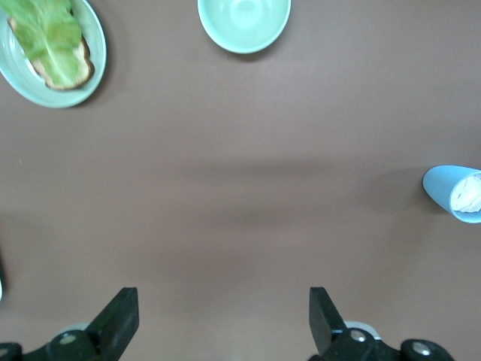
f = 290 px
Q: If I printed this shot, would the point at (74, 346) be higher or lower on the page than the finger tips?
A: lower
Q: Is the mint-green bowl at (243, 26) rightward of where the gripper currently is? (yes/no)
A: yes
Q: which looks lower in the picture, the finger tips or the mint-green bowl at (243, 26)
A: the finger tips
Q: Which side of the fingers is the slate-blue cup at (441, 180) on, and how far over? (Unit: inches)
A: right 12.8 inches
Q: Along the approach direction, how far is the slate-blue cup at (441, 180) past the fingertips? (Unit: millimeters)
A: ~300 millimeters
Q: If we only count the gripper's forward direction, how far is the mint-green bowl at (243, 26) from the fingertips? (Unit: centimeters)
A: ~32.7 centimeters
